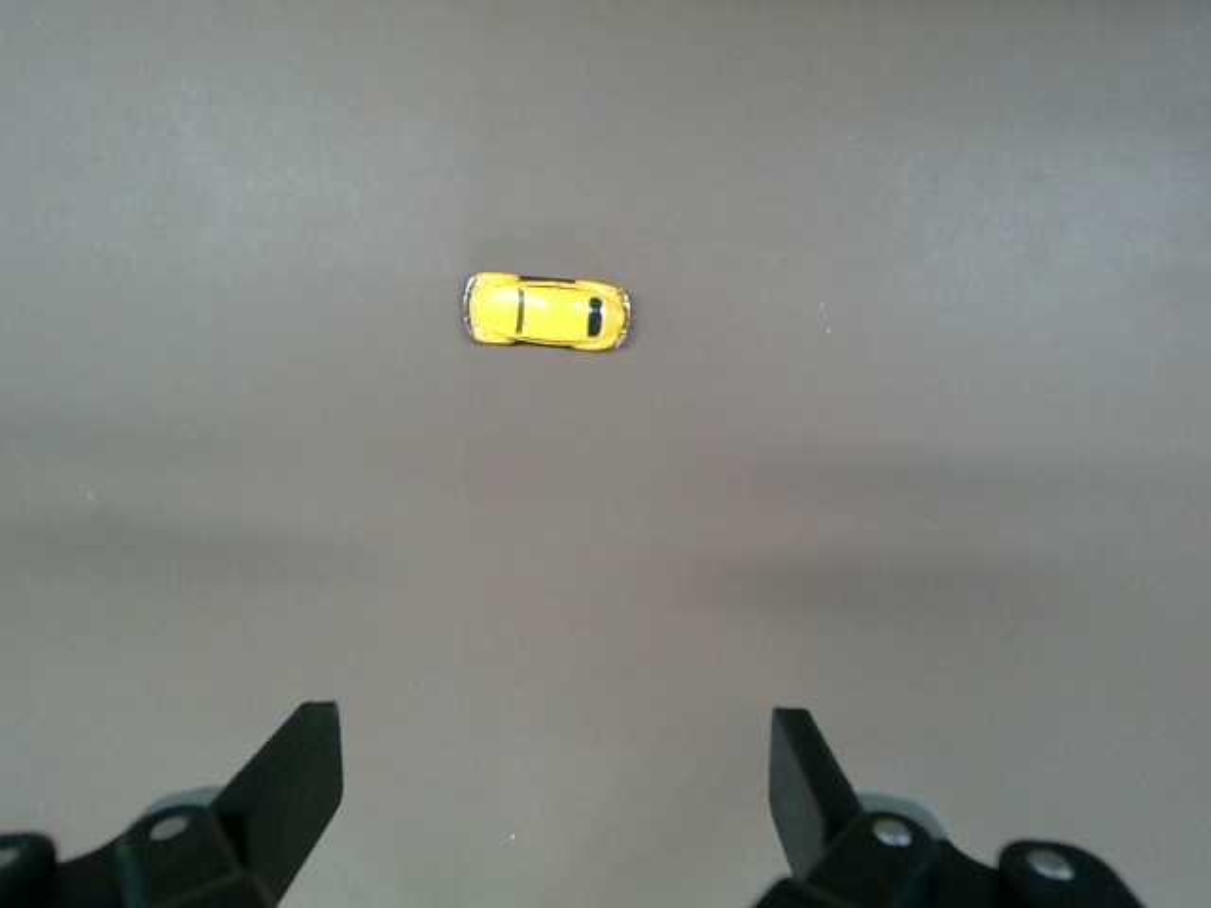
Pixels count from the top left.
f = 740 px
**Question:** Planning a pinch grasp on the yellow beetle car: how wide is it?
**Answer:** From the image, the width of the yellow beetle car is estimated at 44 mm.

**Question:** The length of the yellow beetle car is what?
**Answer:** The maximum extent of the yellow beetle car is roughly 113 mm.

